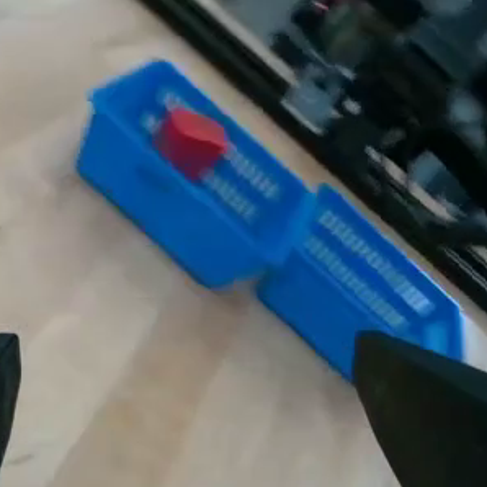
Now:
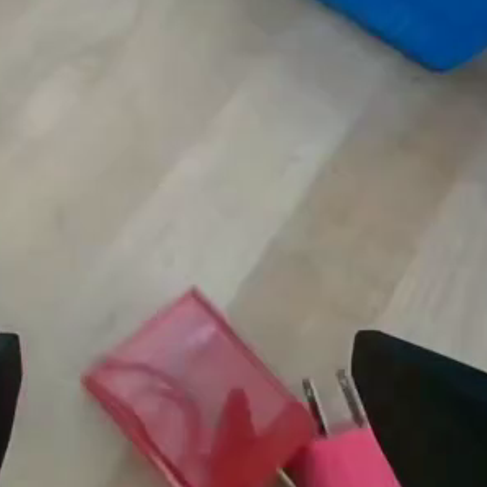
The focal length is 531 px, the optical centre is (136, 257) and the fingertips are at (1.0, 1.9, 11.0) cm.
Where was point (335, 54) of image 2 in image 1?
[148, 266]
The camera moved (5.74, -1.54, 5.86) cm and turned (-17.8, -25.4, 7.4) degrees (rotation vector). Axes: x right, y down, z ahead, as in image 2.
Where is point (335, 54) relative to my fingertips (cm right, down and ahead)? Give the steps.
Same point in image 1: (148, 266)
Lens distortion: small
With the camera's turn undone = (148, 266) rotated by (17.8, 25.4, -7.4) degrees = (401, 65)
Parallax in x = 401 - 335 = 66 px
Pixels from centre = 401 - 136 = 265 px
Depth = (focal length * move right - pixels from centre * move ahead) / parallax = (531 * 5.74 - 265 * 5.86) / 66 = (3047.94 - 1552.9) / 66 = 1495.04 / 66 = 22.7 cm
Right of the camera = (x - centre x) * depth / focal length = (335 - 136) * 22.7 / 531 = 8.5 cm
Down from the camera = (y - centre y) * depth / focal length = (54 - 257) * 22.7 / 531 = -8.7 cm
From the fingertips = (right, down, depth) - fingertips = (8.5, -8.7, 22.7) - (1.0, 1.9, 11.0) = (7.5, -10.6, 11.7) cm
If I closed now, would that point be between the fingertips? no
